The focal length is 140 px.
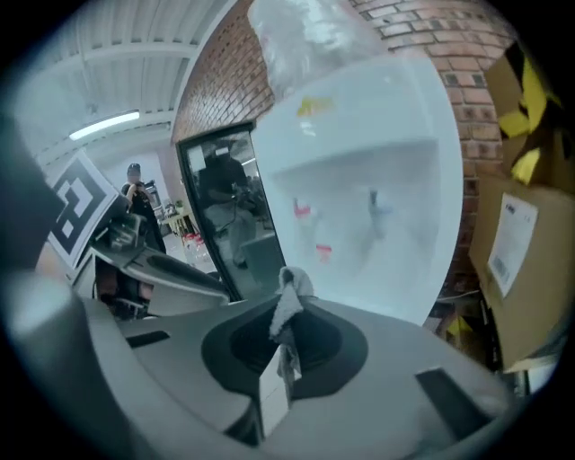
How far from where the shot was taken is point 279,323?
0.086 meters

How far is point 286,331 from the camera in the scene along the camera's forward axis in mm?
88

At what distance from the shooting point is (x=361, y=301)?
0.795ft

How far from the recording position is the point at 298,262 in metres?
0.330

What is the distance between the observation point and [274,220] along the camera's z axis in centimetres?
31.5
